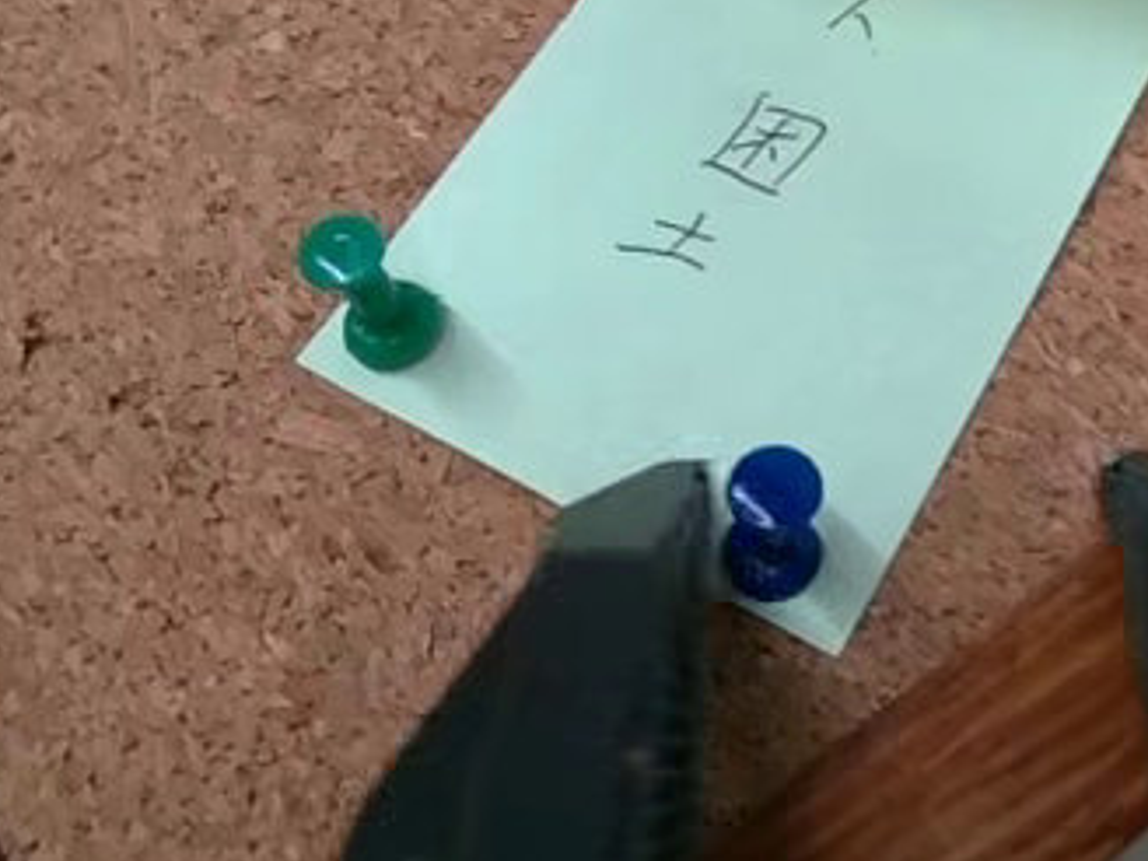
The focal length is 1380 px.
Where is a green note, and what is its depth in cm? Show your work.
Location: (789, 204)
Edges: (552, 41), (1029, 300)
Span in the image = √((1029 − 552)² + (300 − 41)²) = 543 px
Physical span ≈ 5.1 cm
Distance from the camera = focal length × physical span ÷ span in the image = 1380 × 5.1 ÷ 543 = 13.0 cm
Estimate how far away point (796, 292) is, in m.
0.118
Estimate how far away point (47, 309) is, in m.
0.116
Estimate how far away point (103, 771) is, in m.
0.100
